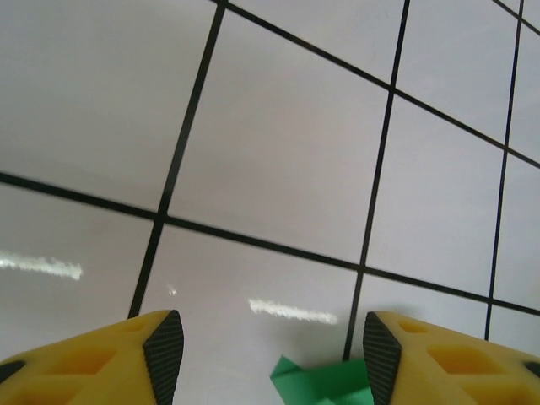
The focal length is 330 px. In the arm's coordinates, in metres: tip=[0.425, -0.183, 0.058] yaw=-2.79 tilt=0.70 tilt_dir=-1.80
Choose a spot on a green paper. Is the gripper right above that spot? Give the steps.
Green paper: pixel (336, 384)
Going straight down, the gripper lands at: (221, 298)
Gap right in the picture ≈ 0.044 m
Gap up in the picture ≈ -0.035 m
Picture right, in the arm's axes = (cos(yaw), sin(yaw)) = (cos(-2.79), sin(-2.79)) = (-0.939, -0.344)
Picture up, in the arm's axes = (-sin(yaw), cos(yaw)) = (0.344, -0.939)
Move = gap right × picture right + gap up × picture up = 0.044 × (-0.939, -0.344) + (-0.035) × (0.344, -0.939) = (-0.053, 0.018) m
Target = tip + move = (0.425, -0.183) + (-0.053, 0.018) = (0.372, -0.165) m
Distance to move = √((-0.053)² + 0.018²) = 0.056 m
Lined up (within 0.02 m)? 0.056 ≥ 0.02, so no
